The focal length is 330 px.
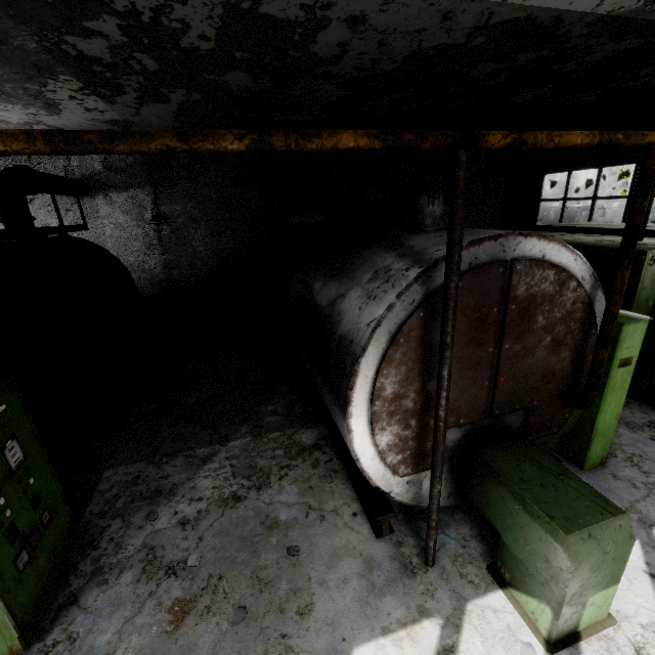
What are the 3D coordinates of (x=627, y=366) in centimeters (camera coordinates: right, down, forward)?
(421, 55, 459)

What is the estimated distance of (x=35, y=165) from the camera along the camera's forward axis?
36.1ft

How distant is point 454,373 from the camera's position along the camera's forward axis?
12.0 ft

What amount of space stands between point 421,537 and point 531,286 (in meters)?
3.40

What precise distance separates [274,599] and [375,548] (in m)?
1.31

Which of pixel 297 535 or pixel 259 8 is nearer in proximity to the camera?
pixel 297 535

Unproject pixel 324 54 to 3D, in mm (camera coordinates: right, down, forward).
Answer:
(-51, -5400, 6484)

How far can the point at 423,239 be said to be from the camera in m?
3.89

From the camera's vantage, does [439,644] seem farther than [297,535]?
No

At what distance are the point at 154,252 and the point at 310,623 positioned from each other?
13.0m

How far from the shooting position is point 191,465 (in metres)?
5.69

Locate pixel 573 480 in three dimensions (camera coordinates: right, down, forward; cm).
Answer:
(253, 157, 336)

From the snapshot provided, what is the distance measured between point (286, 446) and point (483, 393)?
3.65 metres

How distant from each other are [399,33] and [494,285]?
5375 mm

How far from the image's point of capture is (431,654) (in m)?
3.15

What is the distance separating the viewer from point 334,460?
5.63 m

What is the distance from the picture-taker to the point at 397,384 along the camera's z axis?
3490 mm

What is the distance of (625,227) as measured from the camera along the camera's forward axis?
3279mm

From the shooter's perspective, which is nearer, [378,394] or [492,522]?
[378,394]

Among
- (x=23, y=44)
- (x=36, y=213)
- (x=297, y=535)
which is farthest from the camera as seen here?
(x=36, y=213)

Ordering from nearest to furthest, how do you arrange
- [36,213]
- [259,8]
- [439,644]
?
[439,644], [259,8], [36,213]

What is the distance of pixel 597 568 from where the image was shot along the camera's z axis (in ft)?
9.57

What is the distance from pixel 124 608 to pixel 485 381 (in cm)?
483
